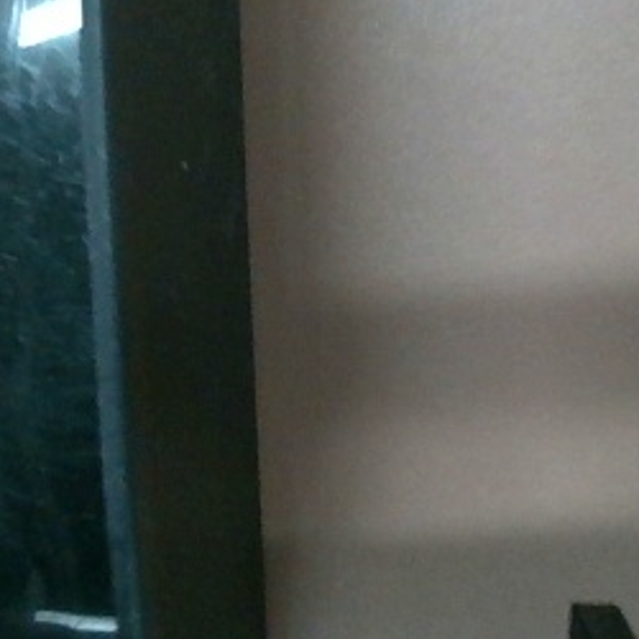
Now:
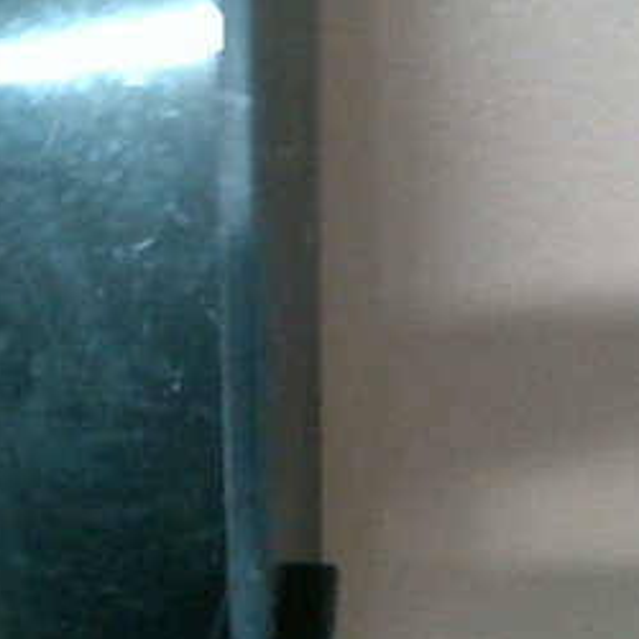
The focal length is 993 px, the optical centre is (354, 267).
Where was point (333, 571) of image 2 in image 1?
on the gripper
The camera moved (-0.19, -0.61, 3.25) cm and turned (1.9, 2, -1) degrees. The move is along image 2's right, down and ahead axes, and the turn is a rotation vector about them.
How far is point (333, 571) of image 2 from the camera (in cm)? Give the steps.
Same point in image 1: it moves with the camera, so can't triangulate
Depth by eye ≈ 15.7 cm
